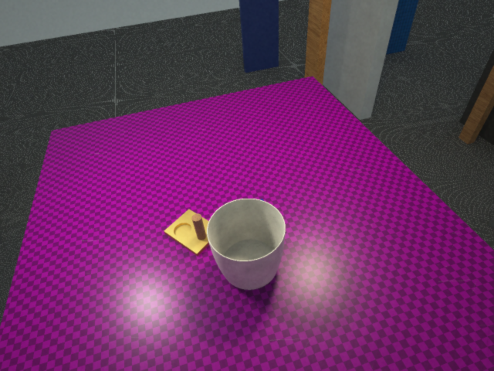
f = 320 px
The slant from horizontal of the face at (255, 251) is 0 deg.
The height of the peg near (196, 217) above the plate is 6.9 cm.
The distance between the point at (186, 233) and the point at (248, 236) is 15.1 cm.
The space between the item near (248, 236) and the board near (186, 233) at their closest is 4.3 cm.
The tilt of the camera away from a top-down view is 46 deg.
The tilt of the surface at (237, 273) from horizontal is 85 deg.
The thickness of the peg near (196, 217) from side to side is 2.2 cm.
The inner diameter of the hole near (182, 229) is 4.3 cm.
